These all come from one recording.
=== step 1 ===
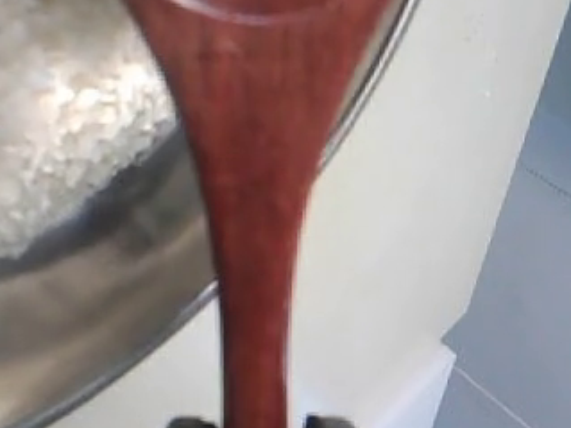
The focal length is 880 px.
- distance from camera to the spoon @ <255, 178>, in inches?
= 3.7
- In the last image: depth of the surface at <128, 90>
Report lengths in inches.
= 5.6
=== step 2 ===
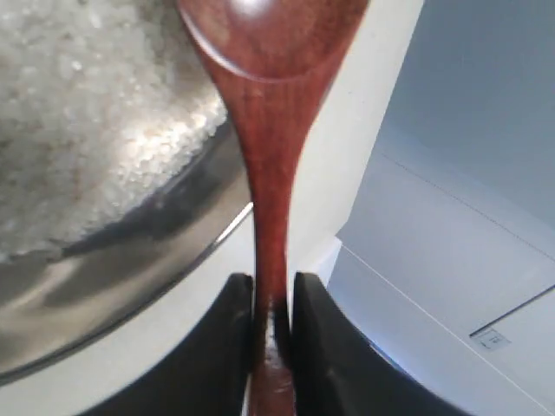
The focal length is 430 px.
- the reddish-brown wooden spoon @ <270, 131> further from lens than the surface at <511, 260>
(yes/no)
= No
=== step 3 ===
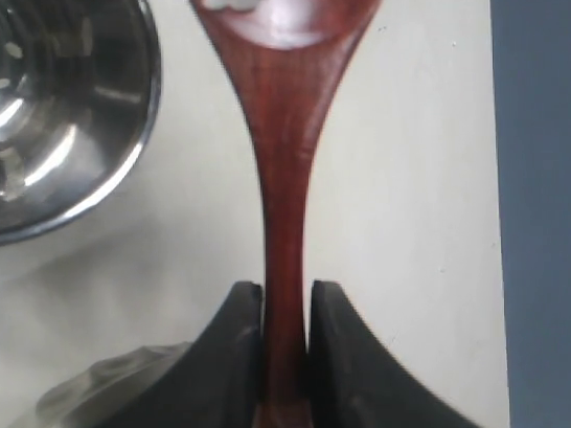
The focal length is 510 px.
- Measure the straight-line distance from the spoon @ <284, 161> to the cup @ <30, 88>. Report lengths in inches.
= 3.9
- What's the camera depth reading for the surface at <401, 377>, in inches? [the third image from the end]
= 24.6
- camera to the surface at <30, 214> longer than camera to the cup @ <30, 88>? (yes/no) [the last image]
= No
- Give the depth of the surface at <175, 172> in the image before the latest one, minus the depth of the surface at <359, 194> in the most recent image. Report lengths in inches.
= -5.2
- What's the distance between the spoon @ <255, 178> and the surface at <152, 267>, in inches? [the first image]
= 2.3
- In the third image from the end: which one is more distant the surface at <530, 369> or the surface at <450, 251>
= surface at <530, 369>
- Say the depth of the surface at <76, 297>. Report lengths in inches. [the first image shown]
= 5.6
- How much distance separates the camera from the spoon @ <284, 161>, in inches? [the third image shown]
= 3.6
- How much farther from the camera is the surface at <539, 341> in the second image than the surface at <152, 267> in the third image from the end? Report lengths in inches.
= 34.0
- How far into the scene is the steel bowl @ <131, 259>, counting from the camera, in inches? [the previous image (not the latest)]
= 5.1
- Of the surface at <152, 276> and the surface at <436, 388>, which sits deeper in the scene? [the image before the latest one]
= surface at <436, 388>
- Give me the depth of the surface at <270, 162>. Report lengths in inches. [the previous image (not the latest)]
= 3.7
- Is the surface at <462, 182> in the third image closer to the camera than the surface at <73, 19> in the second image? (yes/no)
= No
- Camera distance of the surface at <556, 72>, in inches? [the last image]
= 14.5
